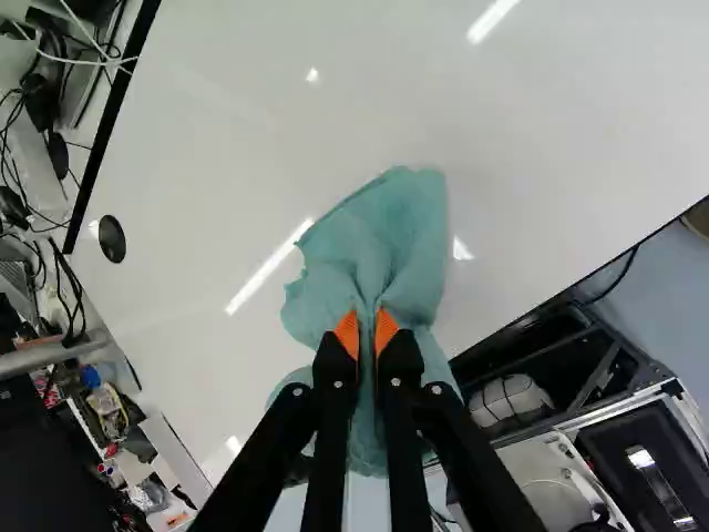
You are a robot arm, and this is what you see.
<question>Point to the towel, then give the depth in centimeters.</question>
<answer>x=381, y=249, 20 cm</answer>
